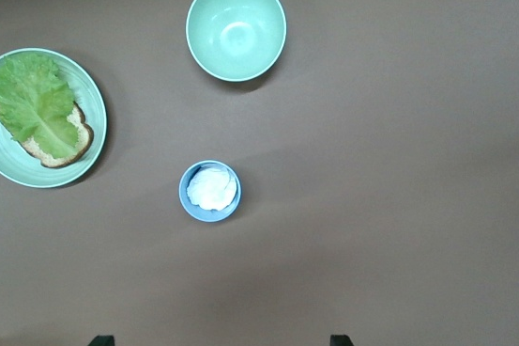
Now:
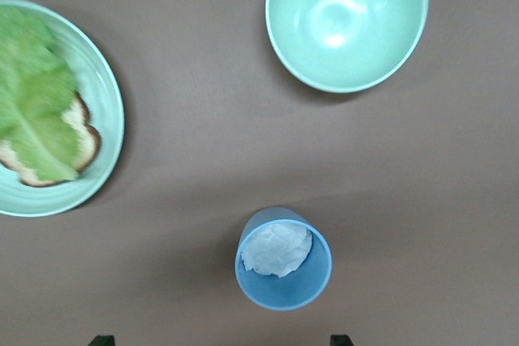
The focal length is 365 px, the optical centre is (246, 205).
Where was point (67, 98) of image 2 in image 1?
[68, 106]
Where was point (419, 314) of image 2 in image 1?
[332, 237]
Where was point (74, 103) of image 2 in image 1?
[74, 109]
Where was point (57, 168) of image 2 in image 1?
[65, 148]
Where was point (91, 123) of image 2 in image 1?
[86, 122]
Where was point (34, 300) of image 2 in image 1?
[55, 251]
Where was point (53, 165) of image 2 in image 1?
[63, 146]
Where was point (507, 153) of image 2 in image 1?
[373, 113]
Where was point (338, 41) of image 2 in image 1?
[242, 50]
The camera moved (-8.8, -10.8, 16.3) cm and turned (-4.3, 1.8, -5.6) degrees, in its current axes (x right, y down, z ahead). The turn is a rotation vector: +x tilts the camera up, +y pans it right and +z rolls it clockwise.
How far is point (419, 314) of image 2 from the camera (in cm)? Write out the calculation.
Same point in image 1: (332, 237)
Lens distortion: small
Without the rotation = (332, 237) rotated by (4.3, -1.8, 5.6) degrees = (317, 217)
Disparity in x = 317 − 419 = -102 px
Pixels from centre = 317 − 246 = 71 px
Depth = (focal length × move right − pixels from centre × move ahead) ÷ disparity = (365 × (-8.8) − 71 × 16.3) ÷ (-102) = (-3212 − 1157.3) ÷ (-102) = -4369.3 ÷ (-102) = 42.8 cm
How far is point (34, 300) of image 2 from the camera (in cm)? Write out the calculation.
Same point in image 1: (55, 251)
Lens distortion: small
Without the rotation = (55, 251) rotated by (4.3, -1.8, 5.6) degrees = (39, 204)
Disparity in y = 204 − 300 = -96 px
Pixels from centre = 204 − 205 = -1 px
Depth = (focal length × move down − pixels from centre × move ahead) ÷ disparity = (365 × (-10.8) − (-1) × 16.3) ÷ (-96) = (-3942 − (-16.3)) ÷ (-96) = -3925.7 ÷ (-96) = 40.9 cm
